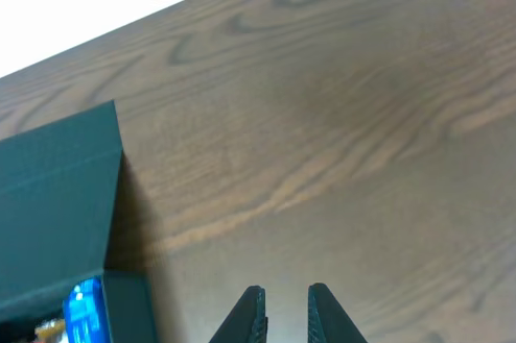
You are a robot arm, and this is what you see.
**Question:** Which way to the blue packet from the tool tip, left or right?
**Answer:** Left.

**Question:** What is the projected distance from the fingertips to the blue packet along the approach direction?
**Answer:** 16.3 centimeters.

